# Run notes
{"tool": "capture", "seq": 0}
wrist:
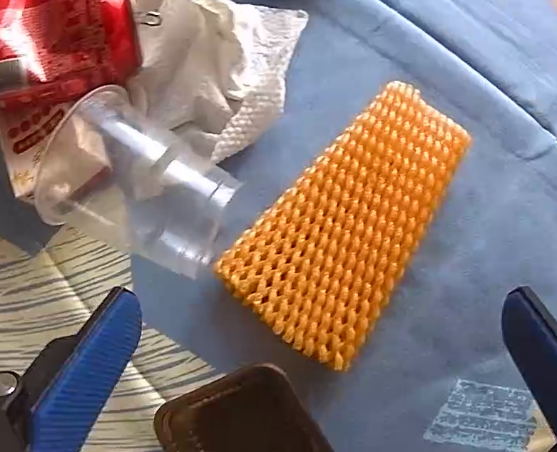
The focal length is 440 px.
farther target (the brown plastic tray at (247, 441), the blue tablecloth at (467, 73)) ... the blue tablecloth
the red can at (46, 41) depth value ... 19.2 cm
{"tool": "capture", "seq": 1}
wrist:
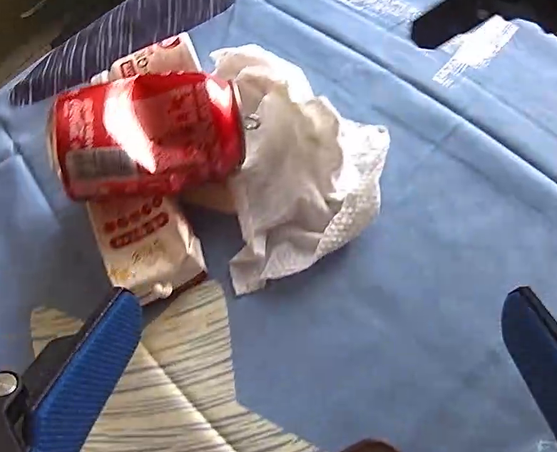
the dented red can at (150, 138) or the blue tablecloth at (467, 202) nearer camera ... the dented red can
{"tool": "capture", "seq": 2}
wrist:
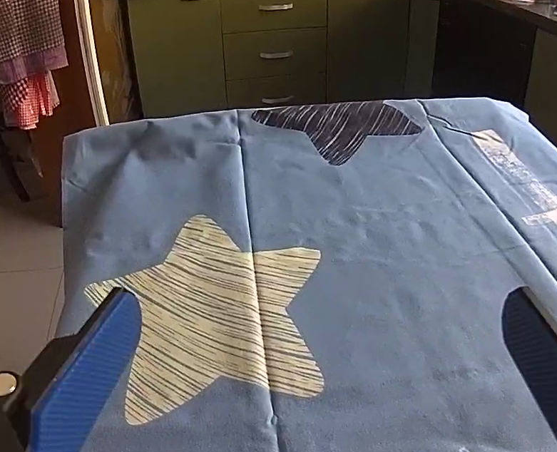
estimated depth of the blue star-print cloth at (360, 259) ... 39.4 cm
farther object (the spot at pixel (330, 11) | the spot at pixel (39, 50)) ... the spot at pixel (330, 11)
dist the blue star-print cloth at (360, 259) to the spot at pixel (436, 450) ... 19.1 cm
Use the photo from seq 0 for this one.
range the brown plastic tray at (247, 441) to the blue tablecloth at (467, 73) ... 25.1 cm
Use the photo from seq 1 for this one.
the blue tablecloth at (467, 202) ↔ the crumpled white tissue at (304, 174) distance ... 10.9 cm
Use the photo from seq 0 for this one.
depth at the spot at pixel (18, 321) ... 23.5 cm
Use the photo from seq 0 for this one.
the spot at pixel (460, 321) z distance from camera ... 21.6 cm
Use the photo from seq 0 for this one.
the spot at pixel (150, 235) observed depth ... 23.8 cm
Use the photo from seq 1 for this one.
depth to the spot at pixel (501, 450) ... 20.1 cm
